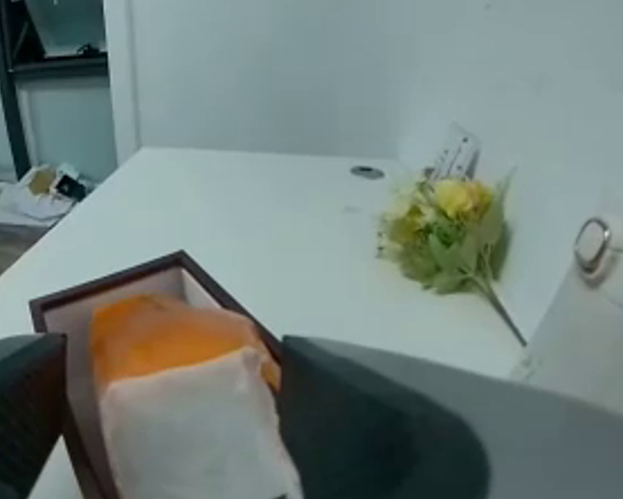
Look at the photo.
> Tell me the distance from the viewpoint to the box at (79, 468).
12.4 centimetres
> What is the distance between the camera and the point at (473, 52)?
45.6 centimetres
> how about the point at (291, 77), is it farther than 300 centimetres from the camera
no
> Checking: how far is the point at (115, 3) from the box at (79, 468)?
149.1 centimetres
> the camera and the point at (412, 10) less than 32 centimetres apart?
no
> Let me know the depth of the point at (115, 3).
94.5 centimetres
